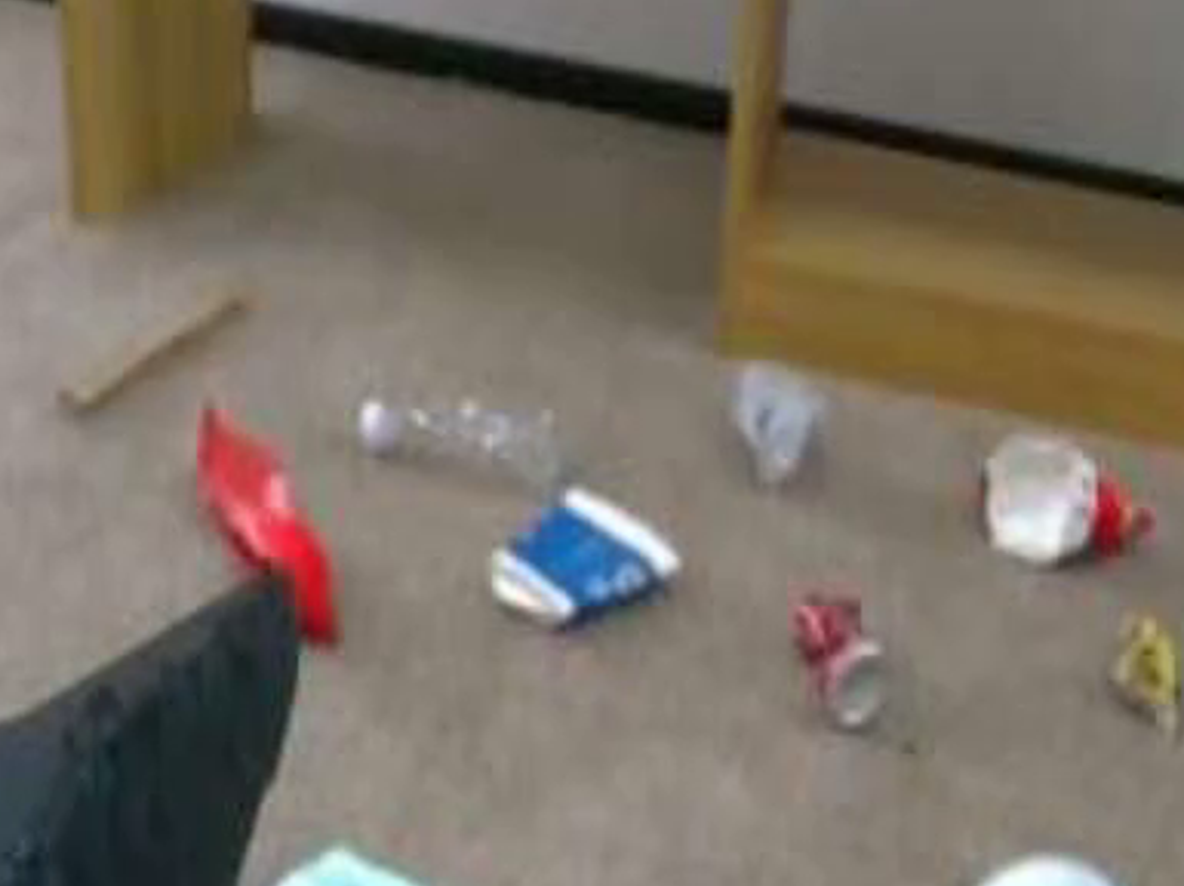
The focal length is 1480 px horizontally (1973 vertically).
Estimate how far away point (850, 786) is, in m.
1.013
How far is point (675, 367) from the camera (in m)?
1.477
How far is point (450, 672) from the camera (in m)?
1.045
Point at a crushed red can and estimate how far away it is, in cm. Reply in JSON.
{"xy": [844, 656], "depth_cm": 103.2}
